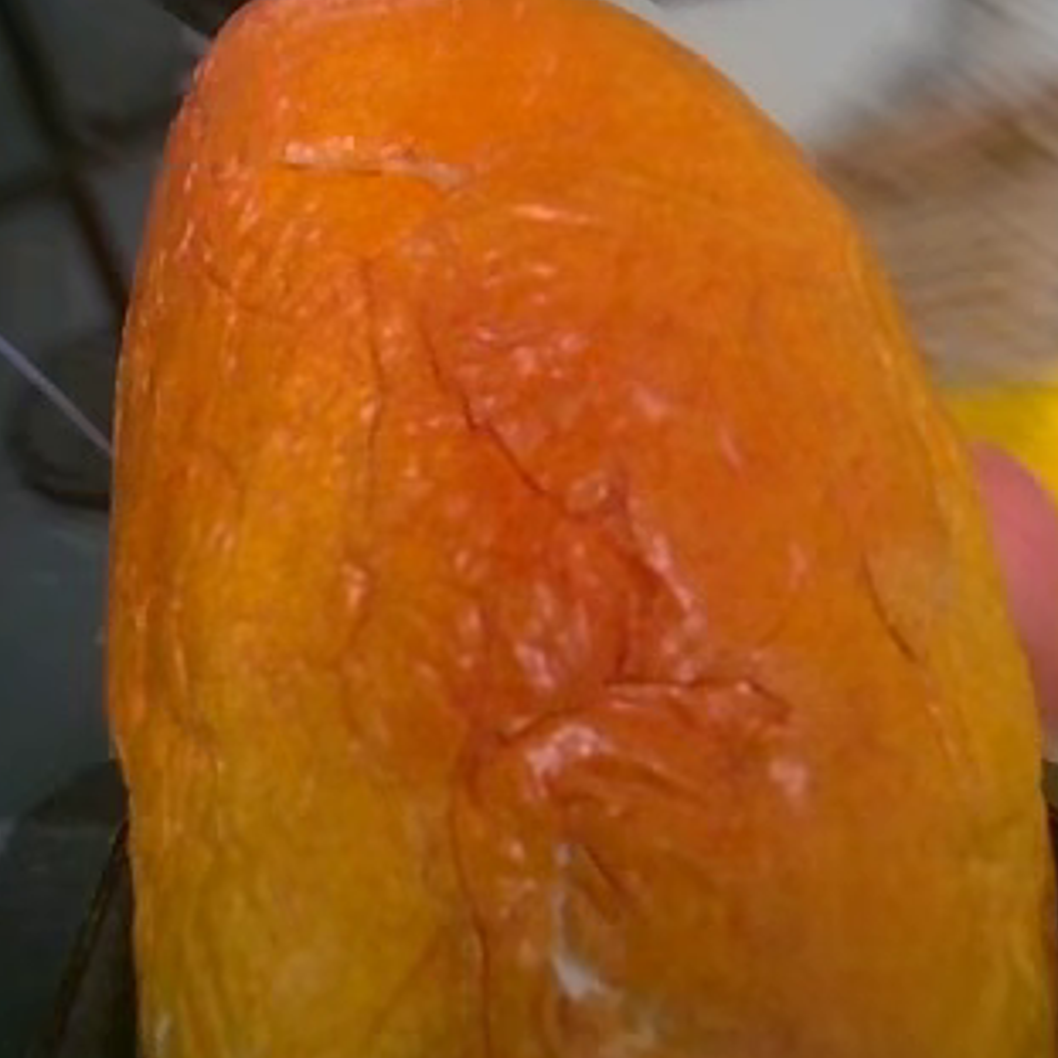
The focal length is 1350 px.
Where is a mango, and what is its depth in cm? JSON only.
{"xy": [576, 760], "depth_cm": 5.7}
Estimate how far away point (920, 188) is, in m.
0.264
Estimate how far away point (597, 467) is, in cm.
6.1
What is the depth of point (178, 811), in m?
0.063
